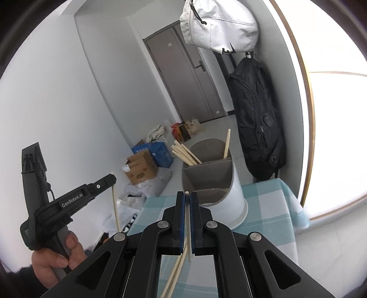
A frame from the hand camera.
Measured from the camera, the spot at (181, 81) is 223.1 cm away.
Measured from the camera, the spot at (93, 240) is 79.0 cm away.
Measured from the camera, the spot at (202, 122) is 259.6 cm away.
